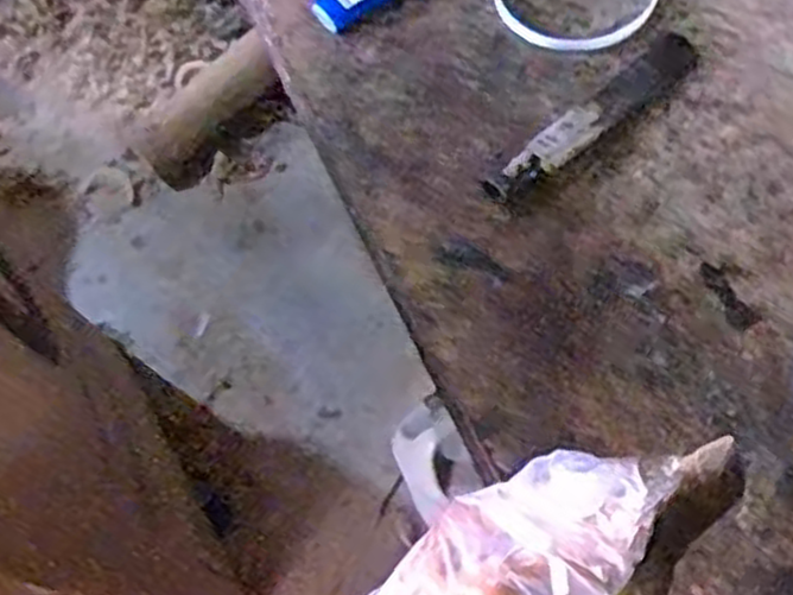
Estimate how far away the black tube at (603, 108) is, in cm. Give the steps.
Edges: (494, 200), (690, 42)
Actual span ≈ 14.3 cm
Apparent span = √((690 - 494)² + (200 - 42)²) = 252 px
Focal length ≈ 920 px
Depth = focal length × actual span / apparent span = 920 × 14.3 / 252 = 52.2 cm
